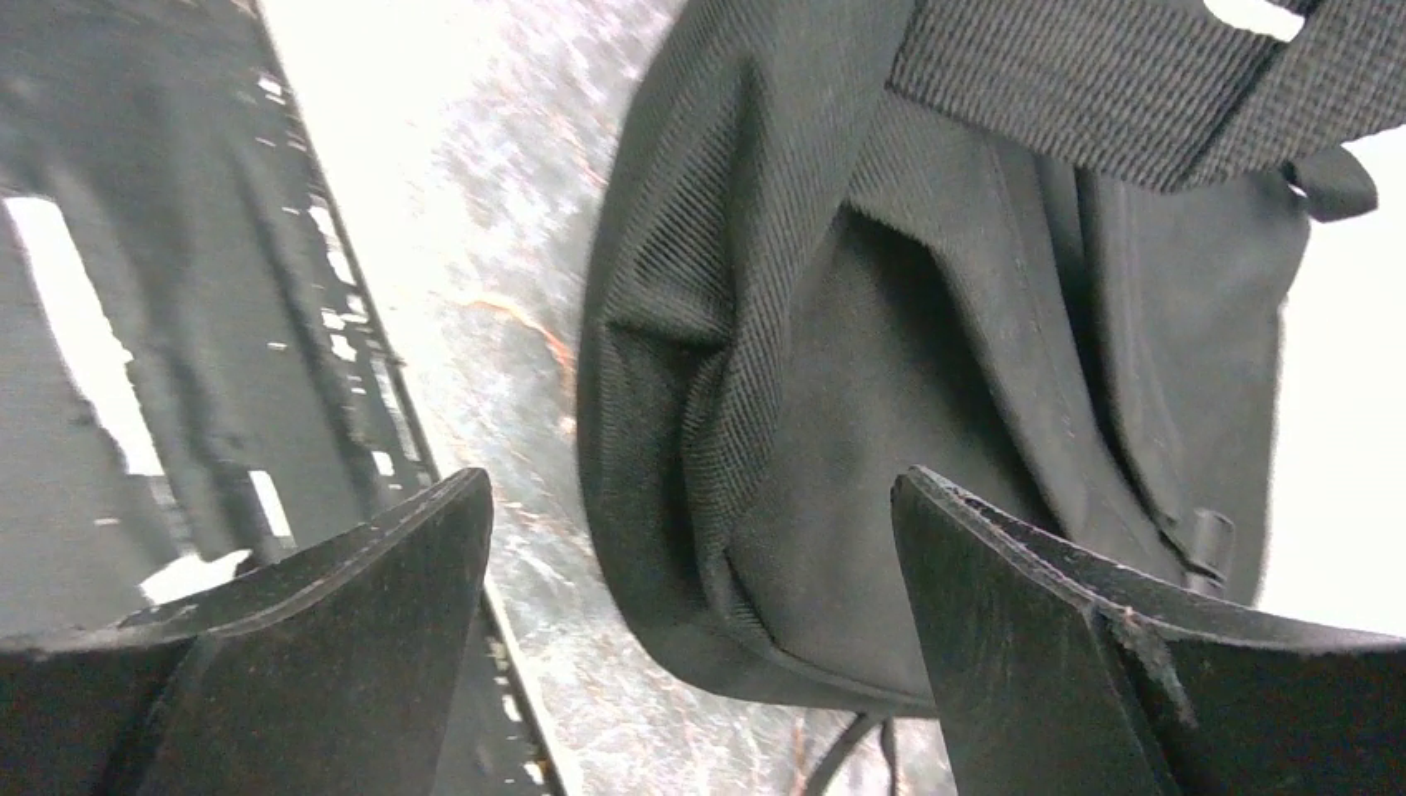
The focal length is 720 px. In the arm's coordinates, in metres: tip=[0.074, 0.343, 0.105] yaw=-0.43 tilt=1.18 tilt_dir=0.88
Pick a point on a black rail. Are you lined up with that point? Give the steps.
Black rail: pixel (168, 249)
Spot straight below the gripper: (633, 491)
Error right in the image ≈ -0.104 m
Error up in the image ≈ 0.061 m
Image right, in the arm's axes = (cos(yaw), sin(yaw)) = (cos(-0.43), sin(-0.43)) = (0.909, -0.417)
Image up, in the arm's axes = (-sin(yaw), cos(yaw)) = (0.417, 0.909)
Move = error right × image right + error up × image up = -0.104 × (0.909, -0.417) + 0.061 × (0.417, 0.909) = (-0.069, 0.099) m
New position = tip + move = (0.074, 0.343) + (-0.069, 0.099) = (0.005, 0.442) m
Distance to move = √((-0.069)² + 0.099²) = 0.121 m
Lined up (within 0.02 m)? 0.121 ≥ 0.02, so no
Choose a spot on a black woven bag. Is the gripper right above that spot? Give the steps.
Black woven bag: pixel (927, 332)
Spot straight below the gripper: (633, 491)
Error right in the image ≈ 0.098 m
Error up in the image ≈ 0.054 m
Image right, in the arm's axes = (cos(yaw), sin(yaw)) = (cos(-0.43), sin(-0.43)) = (0.909, -0.417)
Image up, in the arm's axes = (-sin(yaw), cos(yaw)) = (0.417, 0.909)
Move = error right × image right + error up × image up = 0.098 × (0.909, -0.417) + 0.054 × (0.417, 0.909) = (0.112, 0.008) m
New position = tip + move = (0.074, 0.343) + (0.112, 0.008) = (0.186, 0.351) m
Distance to move = √(0.112² + 0.008²) = 0.112 m
Lined up (within 0.02 m)? 0.112 ≥ 0.02, so no
